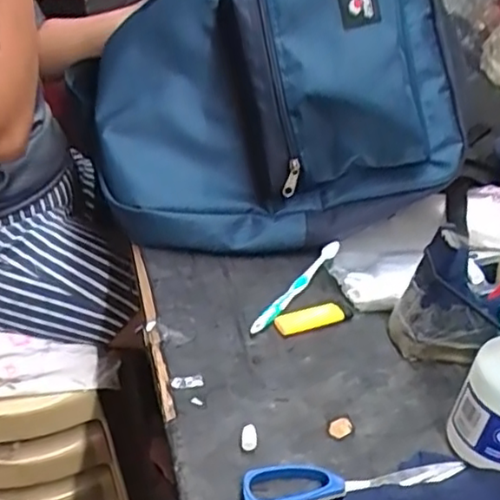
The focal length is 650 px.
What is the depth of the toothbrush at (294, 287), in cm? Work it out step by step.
Edge pixels: (338, 242), (250, 335)
True size across the view ~ 13.3 cm
Size in pixels = sqrt((338 - 250)**2 + (335 - 242)**2) = 128 px
Distance from the camera = focal length * true size / size in pixels = 650 * 13.3 / 128 = 67.5 cm
